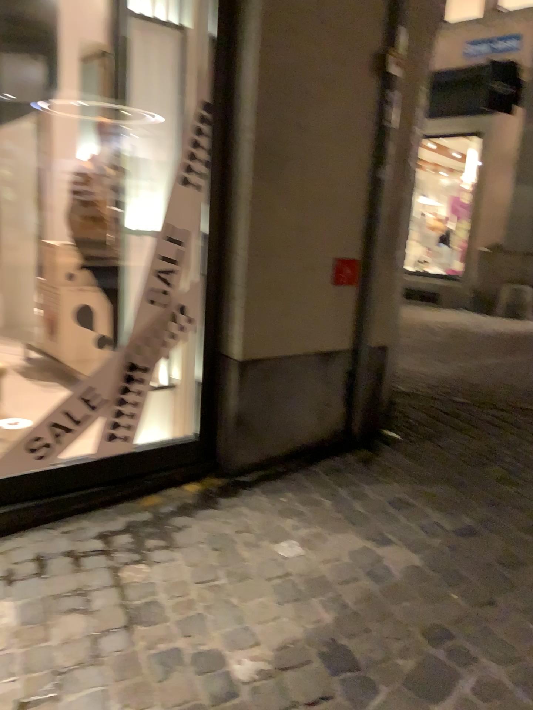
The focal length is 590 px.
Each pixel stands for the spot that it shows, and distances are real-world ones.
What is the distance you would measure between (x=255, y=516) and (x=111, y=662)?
80cm

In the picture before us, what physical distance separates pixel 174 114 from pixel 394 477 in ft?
5.61

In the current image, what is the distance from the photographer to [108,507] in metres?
2.27

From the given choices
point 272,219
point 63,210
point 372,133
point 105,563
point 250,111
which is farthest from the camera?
point 63,210

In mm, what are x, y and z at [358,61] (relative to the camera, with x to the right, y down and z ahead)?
(397, -1227, 2527)

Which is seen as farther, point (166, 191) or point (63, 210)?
point (63, 210)

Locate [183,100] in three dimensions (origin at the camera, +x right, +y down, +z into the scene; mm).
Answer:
(-311, -935, 2229)

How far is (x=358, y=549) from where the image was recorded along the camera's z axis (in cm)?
202

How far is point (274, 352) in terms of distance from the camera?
2598mm

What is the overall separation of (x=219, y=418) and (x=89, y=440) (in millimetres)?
541

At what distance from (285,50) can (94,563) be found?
2.01 meters

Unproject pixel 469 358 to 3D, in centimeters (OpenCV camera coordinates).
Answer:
(152, 8, 440)

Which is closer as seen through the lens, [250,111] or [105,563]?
[105,563]

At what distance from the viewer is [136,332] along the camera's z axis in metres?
2.29

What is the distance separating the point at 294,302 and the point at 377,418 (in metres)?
0.87

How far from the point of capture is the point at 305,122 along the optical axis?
7.98 feet

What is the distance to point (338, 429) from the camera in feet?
9.55

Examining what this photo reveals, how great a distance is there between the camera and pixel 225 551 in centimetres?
201

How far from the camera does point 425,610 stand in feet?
5.72

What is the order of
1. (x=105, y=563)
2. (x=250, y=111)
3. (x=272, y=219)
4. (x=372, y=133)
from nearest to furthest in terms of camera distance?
(x=105, y=563) < (x=250, y=111) < (x=272, y=219) < (x=372, y=133)

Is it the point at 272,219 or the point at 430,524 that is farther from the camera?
the point at 272,219

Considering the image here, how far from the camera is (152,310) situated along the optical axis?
92.5 inches

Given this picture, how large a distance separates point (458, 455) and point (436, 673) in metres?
1.27
